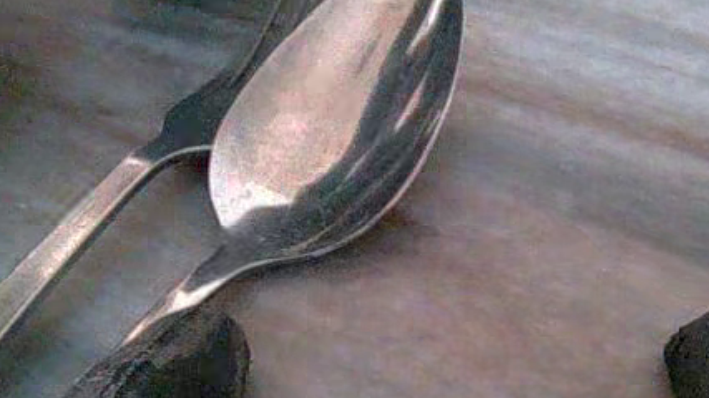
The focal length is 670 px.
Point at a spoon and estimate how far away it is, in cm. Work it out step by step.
Pixel: (331, 131)
Edge pixels: (229, 111), (376, 221)
Apparent span = √((376 − 229)² + (221 − 111)²) = 184 px
Physical span ≈ 3.3 cm
Depth = focal length × physical span / apparent span = 670 × 3.3 / 184 = 12.0 cm
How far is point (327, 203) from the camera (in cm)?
11.2
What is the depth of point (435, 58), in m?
0.11
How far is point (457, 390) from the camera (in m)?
0.10
